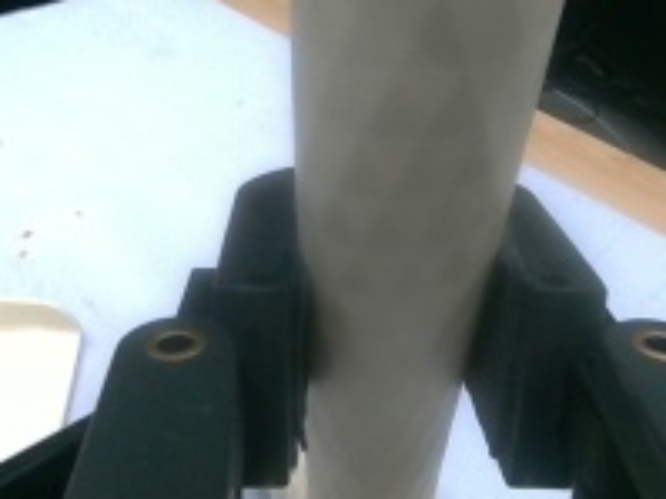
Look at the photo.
Operator: How far do you reckon the surface at (513, 68) is from the surface at (165, 236)?
a. 26.0 cm
b. 14.2 cm
c. 4.2 cm
d. 7.8 cm
Robot: a
Operator: Now determine: the surface at (366, 38) or the surface at (165, 236), which is farther from the camera?
a. the surface at (165, 236)
b. the surface at (366, 38)
Robot: a
Operator: What depth does the camera see the surface at (513, 68) at?
a. 6.4 cm
b. 13.5 cm
Robot: a
Operator: How far away from the viewer does the surface at (446, 306) sit?
a. 8.3 cm
b. 12.9 cm
c. 19.9 cm
d. 30.7 cm
Robot: a
Operator: I need to know which of the surface at (349, 437) and the surface at (389, 11) is farther from the camera.
a. the surface at (389, 11)
b. the surface at (349, 437)
Robot: b
Operator: Need depth of the surface at (41, 423) from the camera.
a. 33.4 cm
b. 23.4 cm
Robot: b
Operator: What is the Euclidean distance between the surface at (366, 38) and the surface at (389, 11) in centimetres?
Robot: 0.3 cm
